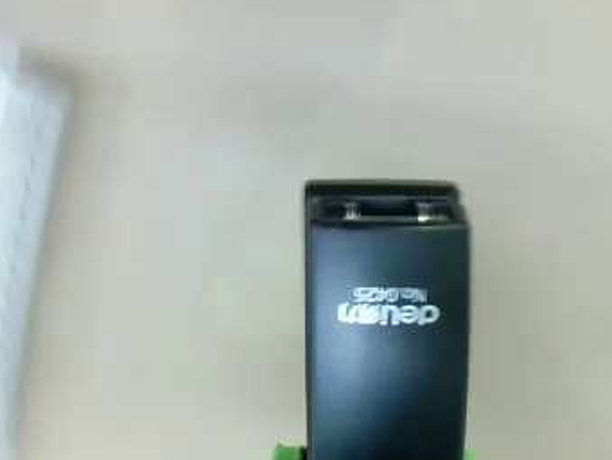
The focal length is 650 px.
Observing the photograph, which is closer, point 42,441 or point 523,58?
point 523,58

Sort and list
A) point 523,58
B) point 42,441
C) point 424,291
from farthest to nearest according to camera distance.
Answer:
point 42,441
point 523,58
point 424,291

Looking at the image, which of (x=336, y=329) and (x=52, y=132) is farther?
(x=52, y=132)

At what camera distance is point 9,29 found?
284 mm

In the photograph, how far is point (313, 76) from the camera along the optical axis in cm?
27.3

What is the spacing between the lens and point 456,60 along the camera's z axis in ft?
0.877

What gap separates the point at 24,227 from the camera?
27.4 cm

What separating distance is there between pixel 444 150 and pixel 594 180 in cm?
6.9

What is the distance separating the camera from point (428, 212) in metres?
0.104

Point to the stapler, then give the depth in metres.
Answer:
[383,387], 0.101 metres

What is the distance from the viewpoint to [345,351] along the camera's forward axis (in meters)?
0.101

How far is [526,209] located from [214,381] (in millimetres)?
159

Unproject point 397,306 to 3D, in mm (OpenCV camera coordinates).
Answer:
(14, 12, 100)

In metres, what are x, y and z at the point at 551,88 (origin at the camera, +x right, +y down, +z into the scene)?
(0.106, -0.063, 0.265)

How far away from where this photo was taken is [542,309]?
272mm

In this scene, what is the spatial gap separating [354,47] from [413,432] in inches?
8.00

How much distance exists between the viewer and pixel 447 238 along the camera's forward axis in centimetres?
9.9

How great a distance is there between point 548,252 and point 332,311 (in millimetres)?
198
